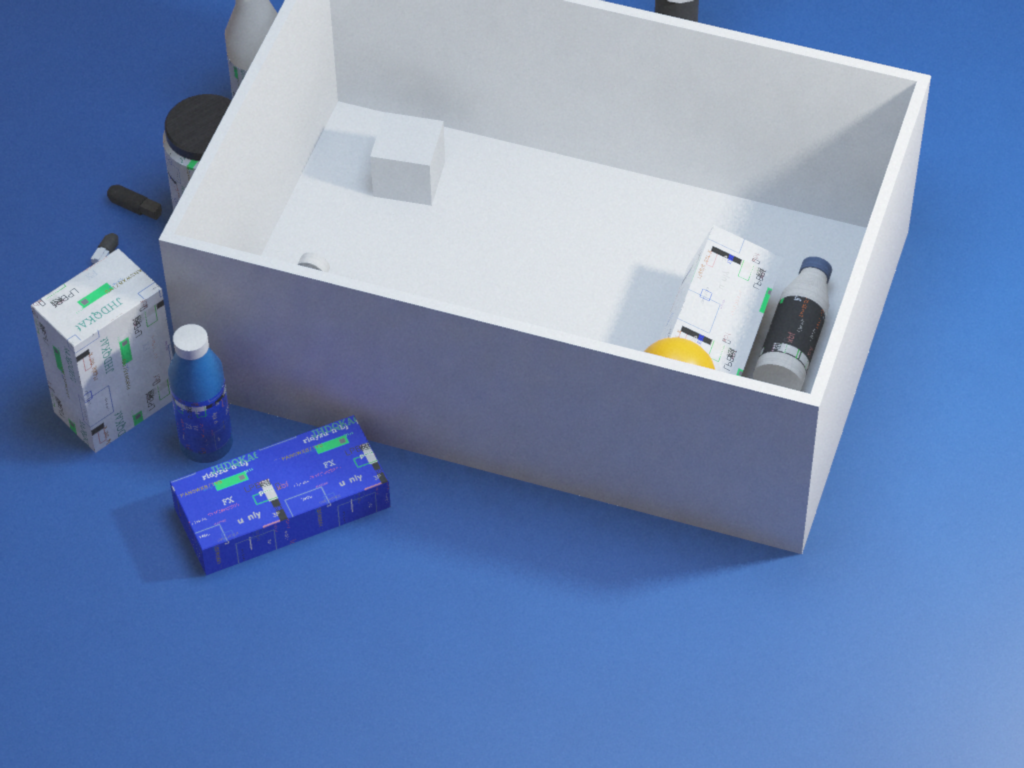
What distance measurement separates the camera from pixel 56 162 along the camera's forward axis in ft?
9.776

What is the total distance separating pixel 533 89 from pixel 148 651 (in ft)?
2.254

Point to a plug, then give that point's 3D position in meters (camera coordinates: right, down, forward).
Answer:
[105, 247], at (-0.394, -0.132, 2.893)

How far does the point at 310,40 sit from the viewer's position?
9.451ft

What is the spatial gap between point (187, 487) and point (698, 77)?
62.2 centimetres

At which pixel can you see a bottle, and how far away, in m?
(795, 327), 2.778 m

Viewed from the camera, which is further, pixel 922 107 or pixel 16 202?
pixel 16 202

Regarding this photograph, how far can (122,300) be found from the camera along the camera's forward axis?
2.664 m

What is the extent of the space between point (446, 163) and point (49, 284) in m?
0.410

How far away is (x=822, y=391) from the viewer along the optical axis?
2517 millimetres

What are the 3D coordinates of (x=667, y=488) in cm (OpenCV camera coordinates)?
(13.9, 9.4, 267.1)

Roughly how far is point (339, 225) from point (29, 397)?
1.153 feet

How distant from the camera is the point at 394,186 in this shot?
292.5 centimetres

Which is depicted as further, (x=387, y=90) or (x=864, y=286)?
(x=387, y=90)

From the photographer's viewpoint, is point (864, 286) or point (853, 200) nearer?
point (864, 286)

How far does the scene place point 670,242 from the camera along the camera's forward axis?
9.526 feet

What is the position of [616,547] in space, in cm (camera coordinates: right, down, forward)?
(9.4, 14.7, 268.9)

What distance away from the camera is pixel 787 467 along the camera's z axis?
2588mm

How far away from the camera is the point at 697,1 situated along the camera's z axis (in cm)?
295.5
